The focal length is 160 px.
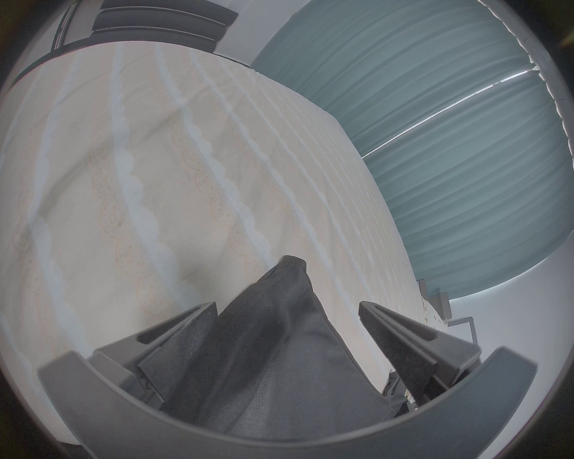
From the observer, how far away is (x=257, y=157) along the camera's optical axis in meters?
0.18

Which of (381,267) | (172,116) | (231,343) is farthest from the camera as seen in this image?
(381,267)

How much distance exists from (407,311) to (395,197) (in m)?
0.98

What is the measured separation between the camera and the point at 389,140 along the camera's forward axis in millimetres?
966

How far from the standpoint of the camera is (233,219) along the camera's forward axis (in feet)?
0.43

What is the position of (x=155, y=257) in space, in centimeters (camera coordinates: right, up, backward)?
(-8.5, -1.8, -8.1)

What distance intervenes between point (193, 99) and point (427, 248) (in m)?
1.72

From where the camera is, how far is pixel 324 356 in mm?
131

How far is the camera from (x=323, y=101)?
3.645ft

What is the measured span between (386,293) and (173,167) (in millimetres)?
472

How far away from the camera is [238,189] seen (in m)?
0.15

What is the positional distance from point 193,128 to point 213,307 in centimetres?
17.1

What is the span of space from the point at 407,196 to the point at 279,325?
141.2 centimetres

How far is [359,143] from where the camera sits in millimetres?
1105

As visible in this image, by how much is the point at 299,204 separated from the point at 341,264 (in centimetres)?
11.1

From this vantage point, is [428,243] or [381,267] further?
[428,243]

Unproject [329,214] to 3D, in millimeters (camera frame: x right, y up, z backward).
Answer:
(73, 26, -257)

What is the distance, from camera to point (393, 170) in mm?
1043

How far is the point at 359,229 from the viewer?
0.33m

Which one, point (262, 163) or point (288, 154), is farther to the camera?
point (288, 154)

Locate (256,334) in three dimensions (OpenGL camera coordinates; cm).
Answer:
(-2.1, -7.5, -9.7)

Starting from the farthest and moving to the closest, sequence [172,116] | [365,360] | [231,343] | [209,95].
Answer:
1. [365,360]
2. [209,95]
3. [172,116]
4. [231,343]

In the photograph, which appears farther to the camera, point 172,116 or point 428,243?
point 428,243
